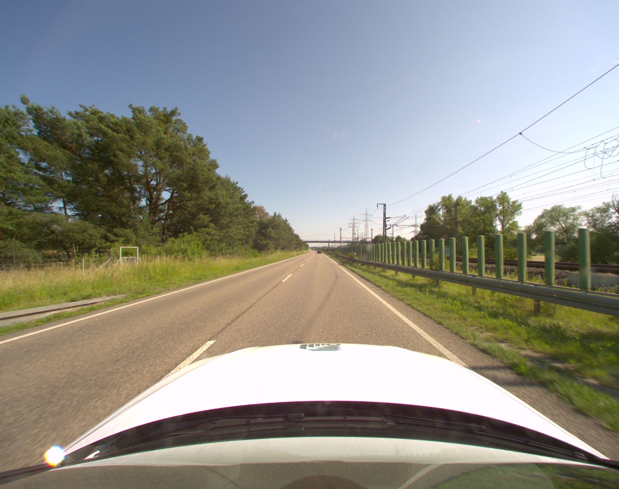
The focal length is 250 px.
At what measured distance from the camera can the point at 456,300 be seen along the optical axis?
676cm

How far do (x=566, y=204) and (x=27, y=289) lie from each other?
2568 inches

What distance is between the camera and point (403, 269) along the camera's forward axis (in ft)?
39.6

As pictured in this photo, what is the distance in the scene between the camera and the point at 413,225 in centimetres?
4712

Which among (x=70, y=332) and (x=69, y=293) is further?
(x=69, y=293)

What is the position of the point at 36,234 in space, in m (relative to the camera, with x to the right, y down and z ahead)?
(-19.50, -0.68, 18.57)

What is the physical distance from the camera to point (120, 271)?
11.8 meters

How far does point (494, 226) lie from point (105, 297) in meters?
64.0

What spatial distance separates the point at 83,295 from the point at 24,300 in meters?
1.26

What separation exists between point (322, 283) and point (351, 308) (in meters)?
4.78

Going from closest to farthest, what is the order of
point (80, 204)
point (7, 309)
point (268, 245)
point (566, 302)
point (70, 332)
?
point (566, 302), point (70, 332), point (7, 309), point (80, 204), point (268, 245)

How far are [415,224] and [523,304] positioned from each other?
4244 cm

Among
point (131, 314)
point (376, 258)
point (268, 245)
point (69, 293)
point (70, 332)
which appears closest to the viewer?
point (70, 332)

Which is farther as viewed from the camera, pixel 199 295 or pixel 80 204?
pixel 80 204

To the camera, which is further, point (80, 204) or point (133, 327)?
point (80, 204)

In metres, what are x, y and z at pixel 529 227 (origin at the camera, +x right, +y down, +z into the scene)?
(43.46, -3.24, 48.26)

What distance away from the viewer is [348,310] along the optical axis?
626 cm

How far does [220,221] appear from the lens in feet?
103

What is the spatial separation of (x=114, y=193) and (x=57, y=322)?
76.1ft

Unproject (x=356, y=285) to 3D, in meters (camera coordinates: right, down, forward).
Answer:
(2.02, 1.74, 10.70)

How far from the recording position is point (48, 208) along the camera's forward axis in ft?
65.0

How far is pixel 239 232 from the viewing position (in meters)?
34.8

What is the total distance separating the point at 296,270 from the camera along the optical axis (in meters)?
19.4
